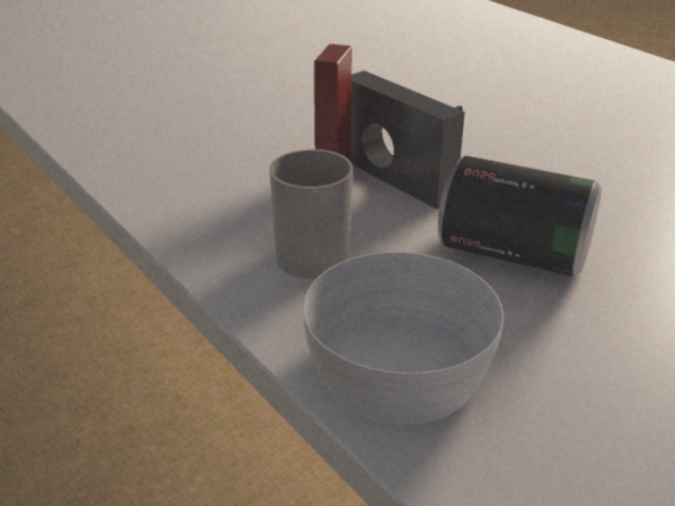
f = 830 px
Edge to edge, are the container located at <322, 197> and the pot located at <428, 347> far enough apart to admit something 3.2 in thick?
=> Nope.
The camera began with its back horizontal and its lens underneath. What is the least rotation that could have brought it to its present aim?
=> About 57°.
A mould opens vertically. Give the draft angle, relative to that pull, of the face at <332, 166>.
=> About 1°.
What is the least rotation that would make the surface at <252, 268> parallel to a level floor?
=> About 0°.
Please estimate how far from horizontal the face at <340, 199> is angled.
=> About 89°.
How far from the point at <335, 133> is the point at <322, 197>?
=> About 5.6 in.
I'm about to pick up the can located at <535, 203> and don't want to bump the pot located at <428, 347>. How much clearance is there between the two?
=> About 2.6 in.
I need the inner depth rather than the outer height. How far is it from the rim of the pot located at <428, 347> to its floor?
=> About 1.9 in.
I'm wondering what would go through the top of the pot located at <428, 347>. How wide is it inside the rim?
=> About 4.8 in.
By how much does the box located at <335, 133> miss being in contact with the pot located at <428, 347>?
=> About 7.2 in.
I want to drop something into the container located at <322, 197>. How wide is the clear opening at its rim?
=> About 2.3 in.
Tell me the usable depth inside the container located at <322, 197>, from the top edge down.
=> About 2.9 in.
